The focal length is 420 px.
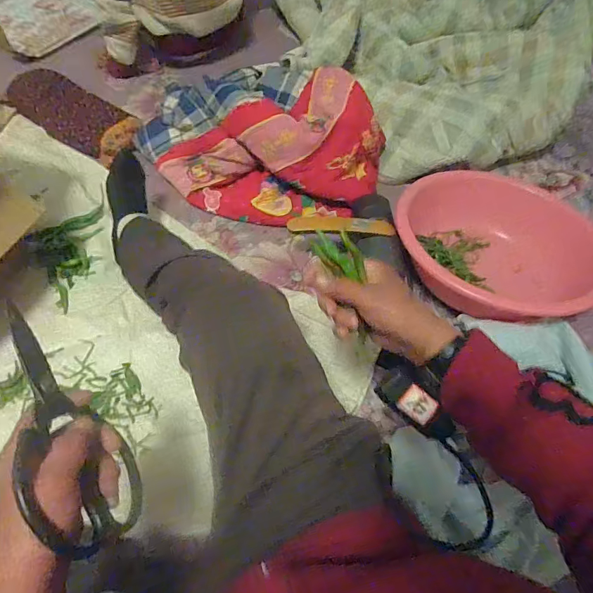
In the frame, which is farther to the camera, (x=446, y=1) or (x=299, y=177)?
(x=446, y=1)

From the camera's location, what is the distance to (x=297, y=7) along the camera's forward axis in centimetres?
124.8

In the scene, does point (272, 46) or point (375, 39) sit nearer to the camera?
point (375, 39)

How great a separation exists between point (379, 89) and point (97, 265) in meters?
0.720

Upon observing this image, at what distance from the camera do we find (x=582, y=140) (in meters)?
1.020

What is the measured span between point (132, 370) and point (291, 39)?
112.3cm

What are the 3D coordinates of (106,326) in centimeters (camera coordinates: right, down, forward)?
(-29.6, 4.6, 64.6)

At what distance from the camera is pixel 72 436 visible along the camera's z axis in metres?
0.294

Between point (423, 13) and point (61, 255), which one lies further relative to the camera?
point (423, 13)

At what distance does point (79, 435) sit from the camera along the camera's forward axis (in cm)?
29.5

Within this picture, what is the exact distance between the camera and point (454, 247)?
0.791 meters

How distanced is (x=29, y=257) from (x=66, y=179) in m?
0.198

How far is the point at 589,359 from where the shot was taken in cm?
62.0

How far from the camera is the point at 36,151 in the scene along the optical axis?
838 millimetres

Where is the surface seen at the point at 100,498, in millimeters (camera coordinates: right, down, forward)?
(-140, 144, 295)

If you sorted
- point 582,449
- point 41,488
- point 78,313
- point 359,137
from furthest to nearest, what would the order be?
point 359,137 → point 78,313 → point 582,449 → point 41,488

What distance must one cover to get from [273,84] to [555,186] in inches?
28.25

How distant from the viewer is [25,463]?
0.872 ft

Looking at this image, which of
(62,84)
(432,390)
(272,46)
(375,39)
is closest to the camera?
(432,390)

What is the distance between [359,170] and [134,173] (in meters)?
0.395

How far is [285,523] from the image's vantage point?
345mm

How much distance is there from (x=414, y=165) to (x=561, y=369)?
49.1 centimetres

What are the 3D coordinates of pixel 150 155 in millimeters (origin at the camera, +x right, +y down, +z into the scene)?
(-291, -280, 829)
